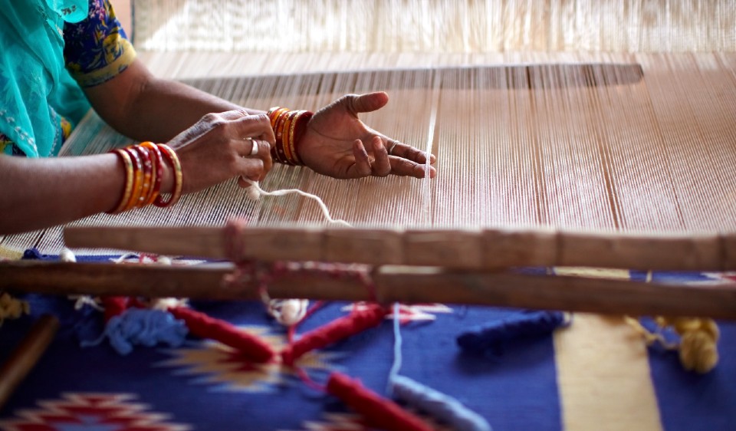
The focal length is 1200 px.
[request] Given 100 centimetres, is the white thread at (298,192) nearer the camera than that?
[reply] no
[request] Tell me how far it is between the orange bangle at (136,179) and pixel (457,203). Round it.
[reply] ~41 centimetres
[request] Length of the straight line joining the white thread at (298,192) and the knot of yarn at (509,330)? Round it.
[reply] ~40 centimetres
[request] Of pixel (457,203) and pixel (314,243), which has the smaller depth?
[reply] pixel (314,243)
[request] camera to the orange bangle at (136,179) distance pls
Round it.
[reply] ~142 centimetres
[request] What's the length of the vector from pixel (314,243) to pixel (410,285)? Round it.
[reply] ~11 centimetres
[request] Estimate depth: the knot of yarn at (509,330). Round it.
[reply] ~132 centimetres
[request] Along the viewing direction, how far away is pixel (688,58)? Round it.
[reply] ~193 centimetres
